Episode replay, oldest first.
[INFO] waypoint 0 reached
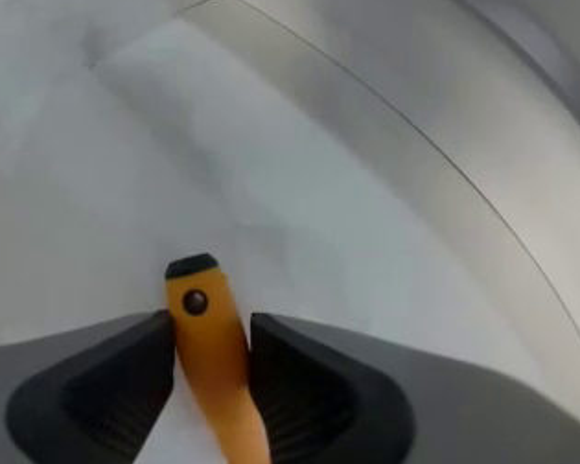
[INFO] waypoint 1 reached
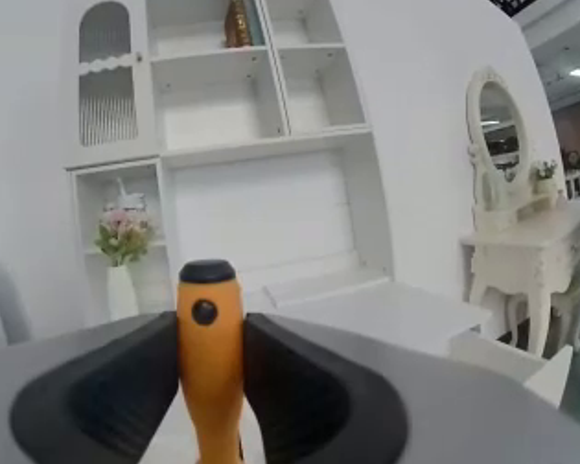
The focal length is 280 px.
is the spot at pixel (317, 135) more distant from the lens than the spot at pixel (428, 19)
no

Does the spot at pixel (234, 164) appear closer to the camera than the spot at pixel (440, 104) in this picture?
yes

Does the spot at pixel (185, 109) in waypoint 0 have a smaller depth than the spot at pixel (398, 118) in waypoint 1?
yes

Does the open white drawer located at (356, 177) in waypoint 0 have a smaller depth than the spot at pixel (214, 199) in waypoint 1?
yes

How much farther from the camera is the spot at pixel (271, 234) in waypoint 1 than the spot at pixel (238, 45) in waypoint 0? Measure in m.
0.92 m

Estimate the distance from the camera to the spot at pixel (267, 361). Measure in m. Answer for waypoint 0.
about 0.10 m

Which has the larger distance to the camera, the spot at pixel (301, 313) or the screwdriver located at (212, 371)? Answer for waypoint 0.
the spot at pixel (301, 313)

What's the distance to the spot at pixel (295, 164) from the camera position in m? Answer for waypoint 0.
about 0.16 m

